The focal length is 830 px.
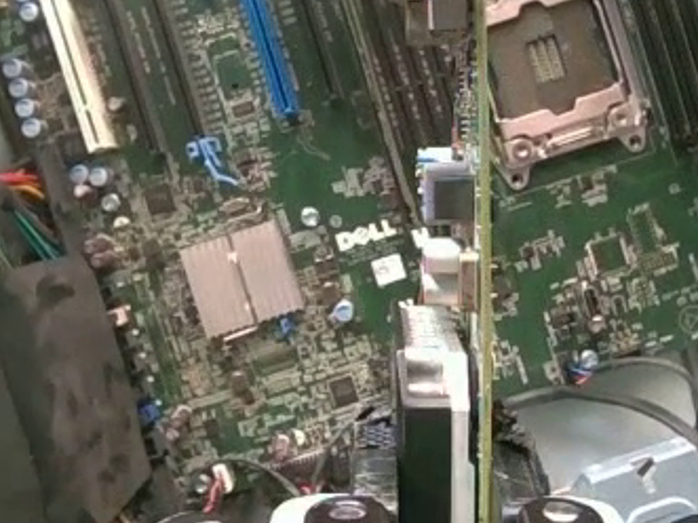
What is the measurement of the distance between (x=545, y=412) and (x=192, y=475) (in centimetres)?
16.2

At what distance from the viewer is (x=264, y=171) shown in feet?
1.215

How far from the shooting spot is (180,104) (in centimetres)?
36.8

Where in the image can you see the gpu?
[469, 378]

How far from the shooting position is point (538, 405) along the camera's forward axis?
0.383 meters

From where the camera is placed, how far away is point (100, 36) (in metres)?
0.366

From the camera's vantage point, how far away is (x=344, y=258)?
1.225ft

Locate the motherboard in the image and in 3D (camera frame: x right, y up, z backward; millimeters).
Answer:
[633, 252], at (129, 4, -369)

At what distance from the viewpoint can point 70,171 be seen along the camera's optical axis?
1.203 feet

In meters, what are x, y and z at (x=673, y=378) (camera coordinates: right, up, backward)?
(0.152, -0.055, -0.385)

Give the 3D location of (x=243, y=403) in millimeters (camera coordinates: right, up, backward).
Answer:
(-47, -63, -380)

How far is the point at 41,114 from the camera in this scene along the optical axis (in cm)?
36.9

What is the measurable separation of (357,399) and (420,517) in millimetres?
257

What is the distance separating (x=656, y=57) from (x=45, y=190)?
0.887 feet

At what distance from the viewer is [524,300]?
0.372 metres

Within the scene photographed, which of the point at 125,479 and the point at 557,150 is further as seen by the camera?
the point at 557,150

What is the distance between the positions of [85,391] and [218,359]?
7.5cm

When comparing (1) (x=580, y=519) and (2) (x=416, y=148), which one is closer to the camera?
(1) (x=580, y=519)

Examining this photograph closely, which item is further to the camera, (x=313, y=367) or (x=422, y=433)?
(x=313, y=367)

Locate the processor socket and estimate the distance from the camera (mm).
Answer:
[559,68], 359 mm
